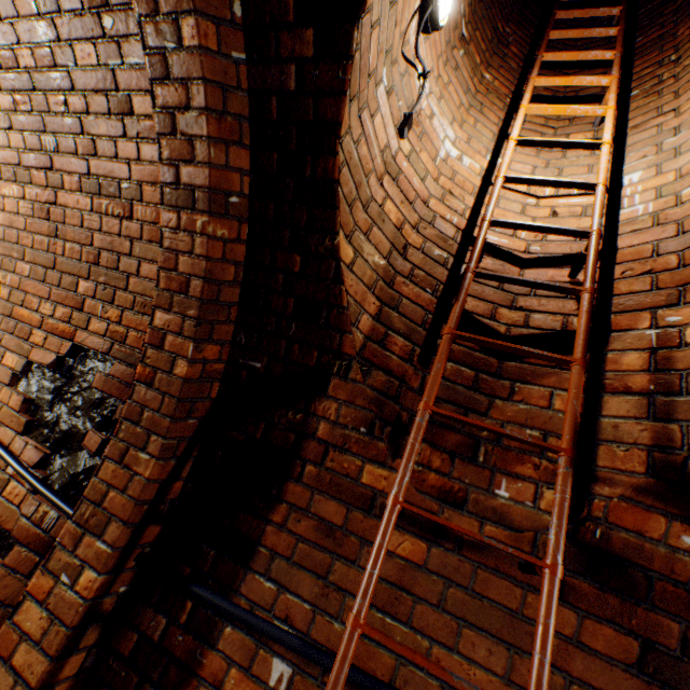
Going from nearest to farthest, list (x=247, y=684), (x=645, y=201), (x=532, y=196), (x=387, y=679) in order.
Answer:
(x=387, y=679) < (x=247, y=684) < (x=645, y=201) < (x=532, y=196)

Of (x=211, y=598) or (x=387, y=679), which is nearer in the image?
(x=387, y=679)

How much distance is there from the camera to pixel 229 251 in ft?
4.76

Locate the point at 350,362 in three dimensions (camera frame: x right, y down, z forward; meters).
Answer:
(0.02, 0.07, 1.40)

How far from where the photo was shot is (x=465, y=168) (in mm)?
1992

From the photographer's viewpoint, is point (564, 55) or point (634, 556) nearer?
point (634, 556)

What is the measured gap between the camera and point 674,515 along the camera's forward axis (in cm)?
103

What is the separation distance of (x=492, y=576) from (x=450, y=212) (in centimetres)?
163

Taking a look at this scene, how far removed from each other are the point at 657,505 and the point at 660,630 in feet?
1.15

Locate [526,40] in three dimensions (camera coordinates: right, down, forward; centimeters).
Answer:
(144, -241, 273)

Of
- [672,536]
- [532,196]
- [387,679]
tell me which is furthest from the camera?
[532,196]

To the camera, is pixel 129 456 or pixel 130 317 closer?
pixel 129 456

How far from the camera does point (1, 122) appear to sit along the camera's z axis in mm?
2000

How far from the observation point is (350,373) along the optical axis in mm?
1396

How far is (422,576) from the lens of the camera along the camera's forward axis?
1.21 metres

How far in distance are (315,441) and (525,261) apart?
1.37 metres

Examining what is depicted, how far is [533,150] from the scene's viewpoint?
85.4 inches

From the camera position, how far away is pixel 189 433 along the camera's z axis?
4.96ft

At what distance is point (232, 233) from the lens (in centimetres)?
144

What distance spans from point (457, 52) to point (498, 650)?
298 cm

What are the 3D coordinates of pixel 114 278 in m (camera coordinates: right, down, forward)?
(-1.26, -0.36, 1.88)

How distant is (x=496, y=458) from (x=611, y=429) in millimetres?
390

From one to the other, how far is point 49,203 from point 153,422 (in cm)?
160
